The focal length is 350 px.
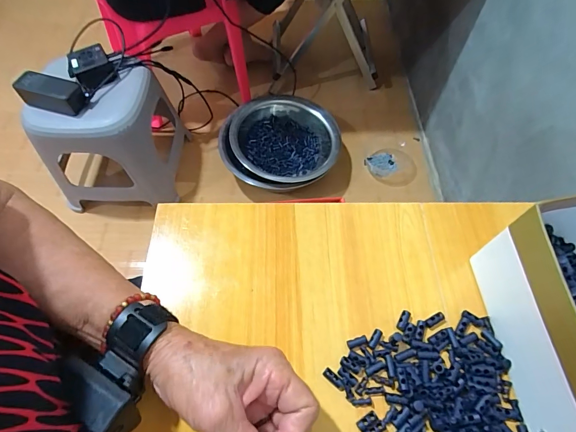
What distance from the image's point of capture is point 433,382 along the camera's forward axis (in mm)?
305

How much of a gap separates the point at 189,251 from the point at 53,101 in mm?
610

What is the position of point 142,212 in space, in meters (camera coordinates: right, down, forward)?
(-0.412, -0.009, 0.985)

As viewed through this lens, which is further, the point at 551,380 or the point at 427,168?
the point at 427,168

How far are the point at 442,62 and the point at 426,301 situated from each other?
0.92 m

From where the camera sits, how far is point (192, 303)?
0.34 meters

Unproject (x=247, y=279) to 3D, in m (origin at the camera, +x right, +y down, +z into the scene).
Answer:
(-0.042, 0.064, 0.357)

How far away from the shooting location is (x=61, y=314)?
26.9 cm

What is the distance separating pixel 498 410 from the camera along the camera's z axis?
0.976 ft

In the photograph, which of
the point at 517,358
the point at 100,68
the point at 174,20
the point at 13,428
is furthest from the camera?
the point at 174,20

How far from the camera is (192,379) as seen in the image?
242mm

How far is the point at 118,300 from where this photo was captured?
0.893 feet

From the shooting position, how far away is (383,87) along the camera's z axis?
1246 millimetres

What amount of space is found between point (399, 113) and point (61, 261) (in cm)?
117.7

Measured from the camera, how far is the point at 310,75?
3.926 ft

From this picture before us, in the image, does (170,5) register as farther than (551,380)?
Yes

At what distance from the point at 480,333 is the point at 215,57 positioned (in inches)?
46.72

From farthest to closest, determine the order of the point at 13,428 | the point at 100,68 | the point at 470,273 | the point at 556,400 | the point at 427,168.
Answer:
the point at 427,168 → the point at 100,68 → the point at 470,273 → the point at 556,400 → the point at 13,428

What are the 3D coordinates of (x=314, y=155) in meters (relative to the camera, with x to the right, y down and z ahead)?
(0.077, -0.178, 1.033)

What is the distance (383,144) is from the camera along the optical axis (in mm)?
1078

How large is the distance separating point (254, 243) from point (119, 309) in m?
0.15

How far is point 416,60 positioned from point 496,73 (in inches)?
17.95

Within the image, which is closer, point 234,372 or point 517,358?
point 234,372
